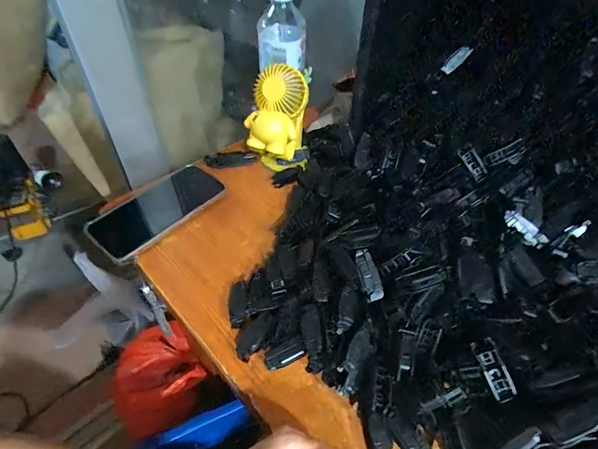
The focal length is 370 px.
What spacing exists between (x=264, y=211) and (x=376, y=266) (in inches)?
7.58

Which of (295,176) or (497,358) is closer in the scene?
(497,358)

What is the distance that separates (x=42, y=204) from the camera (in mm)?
1078

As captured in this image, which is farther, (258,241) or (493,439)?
(258,241)

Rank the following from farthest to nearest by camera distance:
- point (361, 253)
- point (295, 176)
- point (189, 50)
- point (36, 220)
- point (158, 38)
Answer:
1. point (36, 220)
2. point (158, 38)
3. point (189, 50)
4. point (295, 176)
5. point (361, 253)

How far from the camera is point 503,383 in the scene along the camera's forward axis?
298 mm

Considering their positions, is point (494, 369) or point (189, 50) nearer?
point (494, 369)

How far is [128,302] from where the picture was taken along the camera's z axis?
0.96m

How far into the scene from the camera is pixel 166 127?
887 millimetres

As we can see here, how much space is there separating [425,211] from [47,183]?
106.0cm

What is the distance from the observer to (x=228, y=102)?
2.920 ft

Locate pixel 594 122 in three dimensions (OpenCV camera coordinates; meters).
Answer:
(0.353, -0.122, 0.446)

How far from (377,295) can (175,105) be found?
2.199 ft

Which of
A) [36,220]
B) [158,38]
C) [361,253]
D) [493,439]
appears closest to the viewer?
[493,439]

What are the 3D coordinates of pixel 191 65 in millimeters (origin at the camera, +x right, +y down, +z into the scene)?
(-214, -317, 744)

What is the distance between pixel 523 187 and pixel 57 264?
4.090 feet

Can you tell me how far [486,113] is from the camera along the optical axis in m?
0.49

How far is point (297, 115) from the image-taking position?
1.564ft

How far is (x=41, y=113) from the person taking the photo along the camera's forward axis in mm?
557

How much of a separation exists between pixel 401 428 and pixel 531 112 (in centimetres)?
41.8

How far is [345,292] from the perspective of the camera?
1.156 feet

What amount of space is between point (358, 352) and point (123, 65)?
0.67 meters

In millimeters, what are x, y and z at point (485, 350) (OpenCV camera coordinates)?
(154, 104, 308)
